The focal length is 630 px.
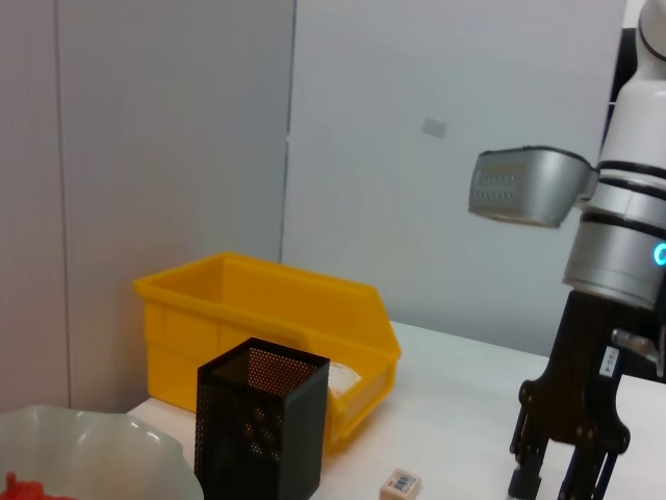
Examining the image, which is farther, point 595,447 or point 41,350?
point 41,350

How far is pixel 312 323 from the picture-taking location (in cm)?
64.7

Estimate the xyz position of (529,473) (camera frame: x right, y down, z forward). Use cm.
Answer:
(14.8, 16.1, 46.5)

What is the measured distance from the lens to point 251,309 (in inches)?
26.76

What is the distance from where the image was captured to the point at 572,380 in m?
0.411

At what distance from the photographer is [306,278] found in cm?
64.3

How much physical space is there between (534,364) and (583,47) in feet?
1.255

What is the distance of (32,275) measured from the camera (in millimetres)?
504

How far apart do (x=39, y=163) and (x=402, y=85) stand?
48.8 centimetres

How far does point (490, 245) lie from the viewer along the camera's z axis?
848 millimetres

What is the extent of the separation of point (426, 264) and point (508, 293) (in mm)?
115

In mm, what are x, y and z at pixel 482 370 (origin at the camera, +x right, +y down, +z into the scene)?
(182, 137, 737)

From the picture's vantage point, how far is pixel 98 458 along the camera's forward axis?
1.534ft

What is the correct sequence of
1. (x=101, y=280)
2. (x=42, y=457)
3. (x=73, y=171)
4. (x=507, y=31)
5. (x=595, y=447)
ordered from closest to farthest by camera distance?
(x=595, y=447), (x=42, y=457), (x=73, y=171), (x=101, y=280), (x=507, y=31)

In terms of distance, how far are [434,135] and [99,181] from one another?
45.0cm

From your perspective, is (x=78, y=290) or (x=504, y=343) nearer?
(x=78, y=290)

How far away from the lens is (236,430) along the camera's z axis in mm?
438

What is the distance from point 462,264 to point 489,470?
1.198ft

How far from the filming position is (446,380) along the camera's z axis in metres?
0.706

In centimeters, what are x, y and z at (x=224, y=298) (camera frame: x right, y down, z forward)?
(-11.0, 5.1, 69.2)

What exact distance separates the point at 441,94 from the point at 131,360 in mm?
498

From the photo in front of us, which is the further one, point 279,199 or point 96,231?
point 279,199

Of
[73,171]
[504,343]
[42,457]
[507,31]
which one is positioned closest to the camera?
[42,457]
